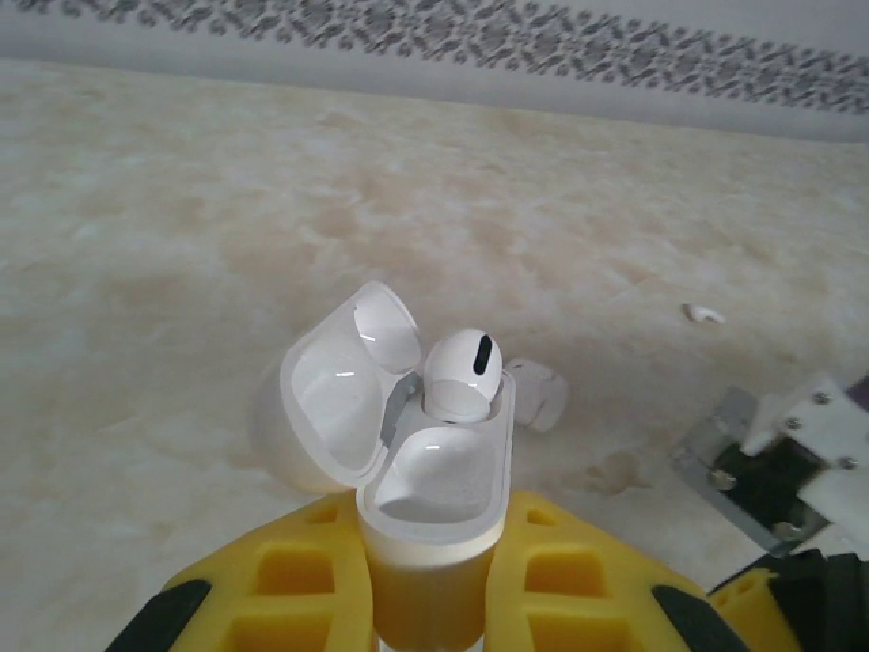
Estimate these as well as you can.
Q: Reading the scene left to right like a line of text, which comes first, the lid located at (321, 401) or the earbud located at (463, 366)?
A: the lid
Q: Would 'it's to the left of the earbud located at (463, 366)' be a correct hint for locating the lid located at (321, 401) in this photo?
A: yes
